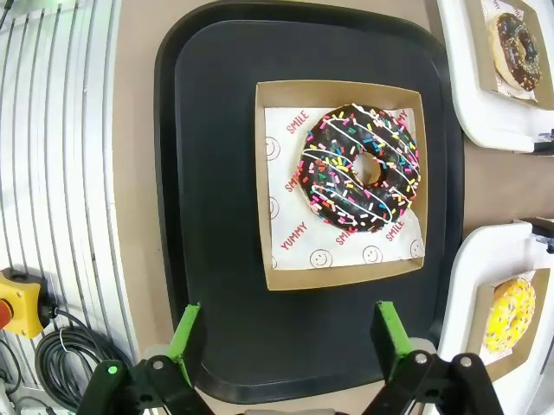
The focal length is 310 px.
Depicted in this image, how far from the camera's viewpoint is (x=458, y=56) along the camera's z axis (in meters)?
0.235

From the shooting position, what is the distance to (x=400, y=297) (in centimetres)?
27.8

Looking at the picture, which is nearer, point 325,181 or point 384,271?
point 325,181

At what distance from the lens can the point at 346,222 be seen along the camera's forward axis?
218 mm

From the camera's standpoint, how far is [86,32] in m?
0.306

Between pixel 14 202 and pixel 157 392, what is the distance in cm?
41.4

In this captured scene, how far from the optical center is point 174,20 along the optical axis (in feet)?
0.692

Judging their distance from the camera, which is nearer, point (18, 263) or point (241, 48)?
point (241, 48)

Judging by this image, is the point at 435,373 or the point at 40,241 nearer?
the point at 435,373

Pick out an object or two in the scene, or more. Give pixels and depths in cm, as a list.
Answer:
- tray (212, 173): 23.6 cm
- donut (361, 169): 22.3 cm

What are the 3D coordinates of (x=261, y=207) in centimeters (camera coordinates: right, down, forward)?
(-1.2, -0.5, 23.3)

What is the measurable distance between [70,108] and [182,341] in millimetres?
364

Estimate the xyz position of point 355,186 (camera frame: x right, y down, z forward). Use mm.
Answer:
(54, -19, 211)

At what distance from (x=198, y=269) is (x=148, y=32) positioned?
0.657ft

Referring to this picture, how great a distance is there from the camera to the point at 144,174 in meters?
0.226

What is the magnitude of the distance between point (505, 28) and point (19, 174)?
627 mm

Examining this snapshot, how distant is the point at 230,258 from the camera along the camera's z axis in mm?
247

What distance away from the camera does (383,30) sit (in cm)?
24.0
